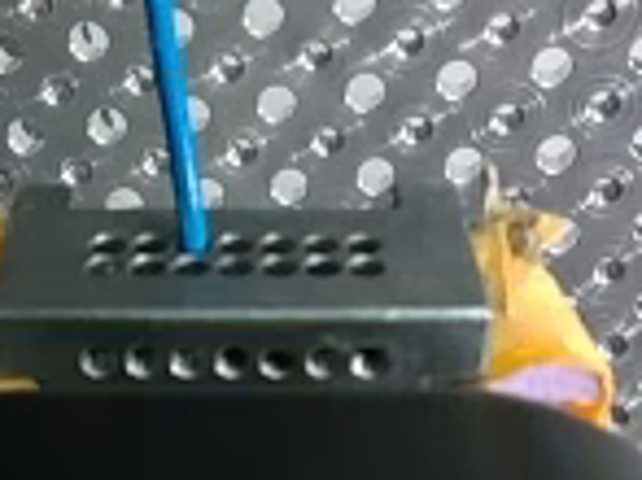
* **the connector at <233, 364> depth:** 4.4in.
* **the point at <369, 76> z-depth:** 11.7in.
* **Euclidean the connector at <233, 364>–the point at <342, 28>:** 7.4in.
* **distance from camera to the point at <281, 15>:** 11.5in.
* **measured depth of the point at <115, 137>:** 12.0in.
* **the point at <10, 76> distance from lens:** 11.8in.
